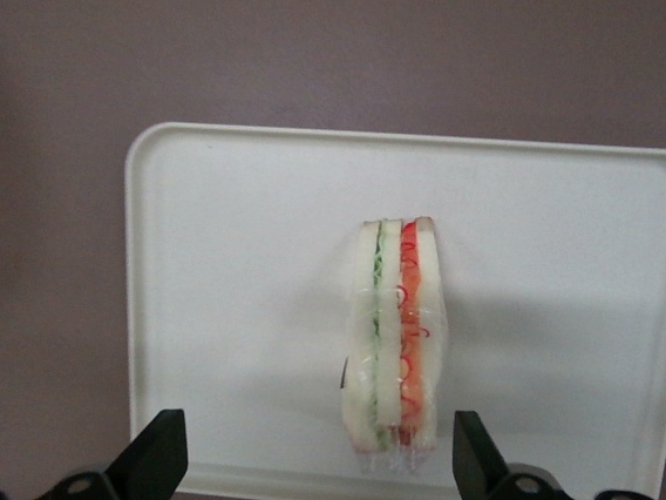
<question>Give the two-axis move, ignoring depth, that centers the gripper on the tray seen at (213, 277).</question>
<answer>Left: 8.6 centimeters and up: 2.3 centimeters</answer>
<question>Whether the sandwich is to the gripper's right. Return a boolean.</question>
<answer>True</answer>
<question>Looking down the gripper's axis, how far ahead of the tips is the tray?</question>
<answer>About 15.7 centimeters</answer>
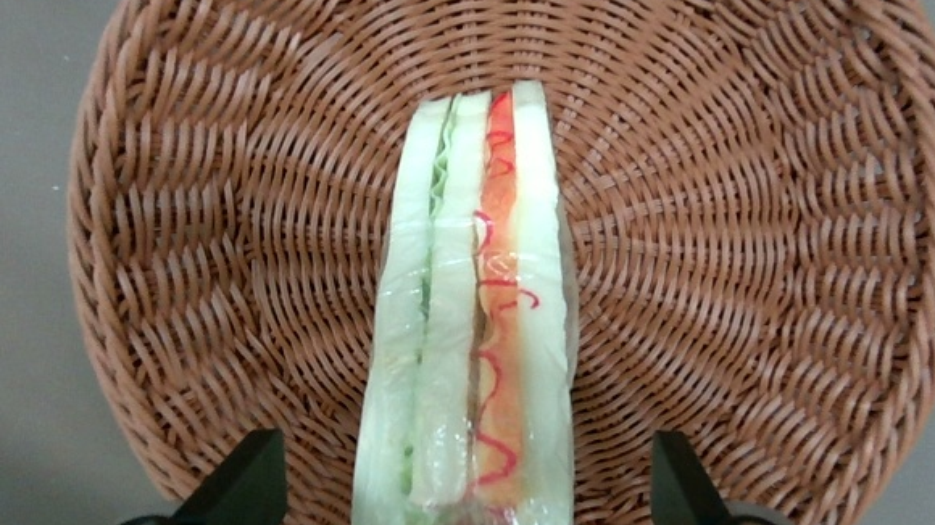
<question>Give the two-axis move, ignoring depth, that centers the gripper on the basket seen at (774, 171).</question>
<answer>Right: 10.8 centimeters and up: 6.6 centimeters</answer>
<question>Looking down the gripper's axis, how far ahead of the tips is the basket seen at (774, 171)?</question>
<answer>About 8.3 centimeters</answer>
